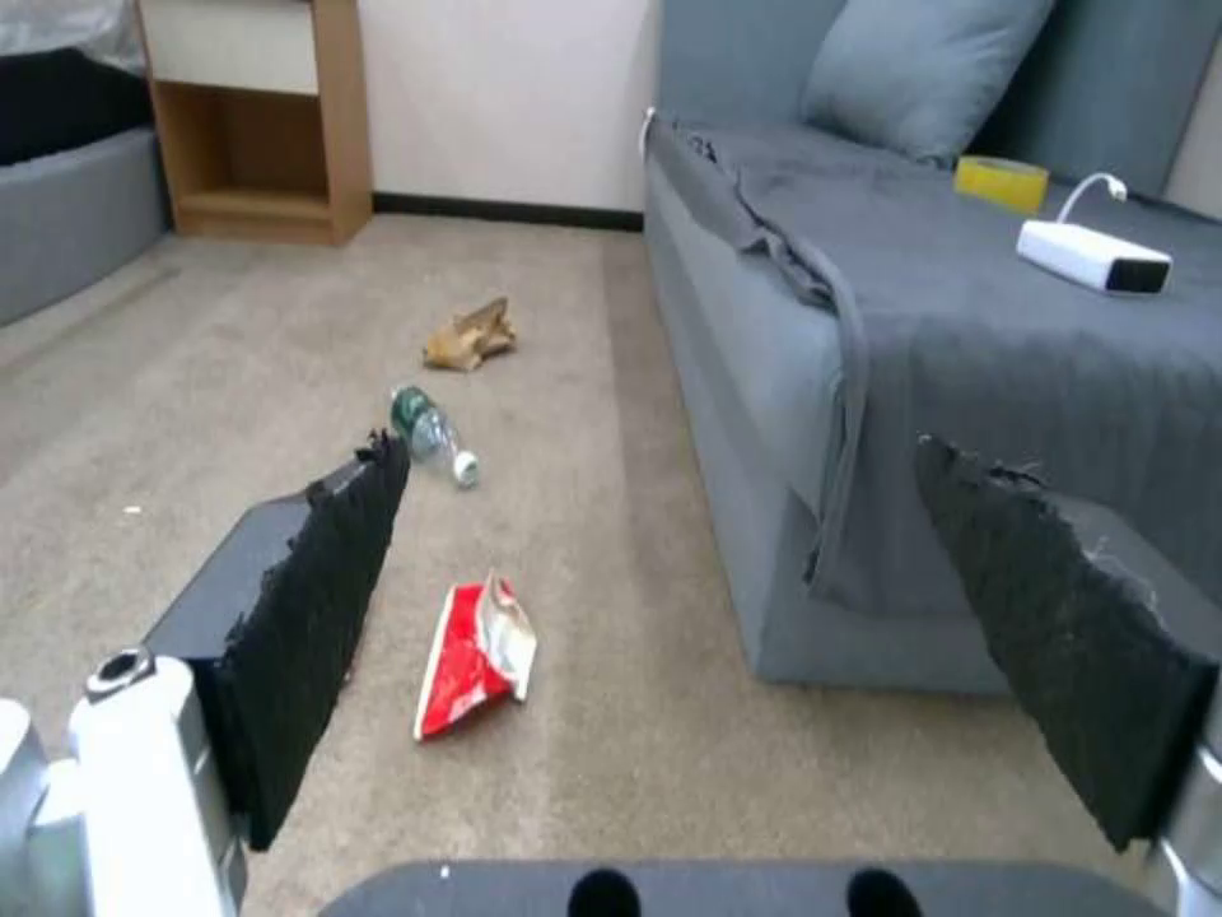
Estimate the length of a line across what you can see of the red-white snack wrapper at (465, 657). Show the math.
Real size ≈ 9.8 cm
Opposite edges: (430, 650), (530, 672)
Size in the image = √((530 - 430)² + (672 - 650)²) = 102 px
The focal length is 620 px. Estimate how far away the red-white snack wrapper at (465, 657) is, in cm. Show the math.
Distance from the camera = focal length × real size / size in the image = 620 × 9.8 / 102 = 59.6 cm
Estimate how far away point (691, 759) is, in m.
0.569
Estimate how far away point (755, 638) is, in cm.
63.4
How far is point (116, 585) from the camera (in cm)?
66.4
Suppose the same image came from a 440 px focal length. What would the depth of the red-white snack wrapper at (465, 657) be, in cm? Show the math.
Distance from the camera = focal length × real size / size in the image = 440 × 9.8 / 102 = 42.3 cm
